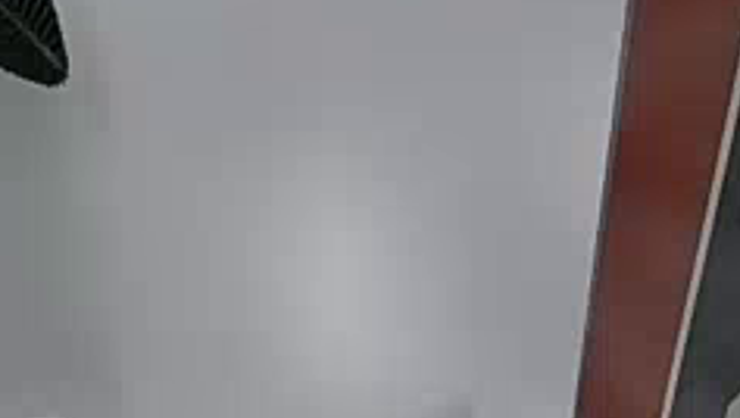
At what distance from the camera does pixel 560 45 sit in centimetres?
41.0

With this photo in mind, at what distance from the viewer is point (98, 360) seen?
261mm

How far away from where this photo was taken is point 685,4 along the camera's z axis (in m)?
2.238

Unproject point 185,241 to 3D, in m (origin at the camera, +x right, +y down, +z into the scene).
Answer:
(-0.076, 0.014, 0.274)

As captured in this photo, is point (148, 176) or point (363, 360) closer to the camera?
point (148, 176)

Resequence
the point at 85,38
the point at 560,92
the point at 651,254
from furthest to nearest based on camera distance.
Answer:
the point at 651,254 > the point at 560,92 > the point at 85,38

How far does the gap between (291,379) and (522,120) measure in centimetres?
20.1

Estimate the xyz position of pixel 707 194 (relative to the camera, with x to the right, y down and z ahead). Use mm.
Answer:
(1383, -53, 2856)

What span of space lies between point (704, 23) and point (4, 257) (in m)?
2.560

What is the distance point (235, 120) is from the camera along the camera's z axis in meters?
0.274

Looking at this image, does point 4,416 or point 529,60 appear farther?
point 529,60

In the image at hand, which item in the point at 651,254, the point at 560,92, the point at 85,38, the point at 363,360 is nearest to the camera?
the point at 85,38

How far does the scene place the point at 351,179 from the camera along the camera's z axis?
328 mm

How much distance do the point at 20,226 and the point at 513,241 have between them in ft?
0.989

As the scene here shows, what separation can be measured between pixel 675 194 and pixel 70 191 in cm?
272.7

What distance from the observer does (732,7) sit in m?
2.481

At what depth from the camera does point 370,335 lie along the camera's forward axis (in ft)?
1.215

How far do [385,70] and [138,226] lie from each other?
0.447ft

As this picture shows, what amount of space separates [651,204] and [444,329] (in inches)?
91.19

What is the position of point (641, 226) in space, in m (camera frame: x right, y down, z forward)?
(0.987, 0.066, 2.517)

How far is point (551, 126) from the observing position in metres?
0.429

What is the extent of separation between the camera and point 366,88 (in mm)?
317

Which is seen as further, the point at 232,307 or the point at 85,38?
the point at 232,307
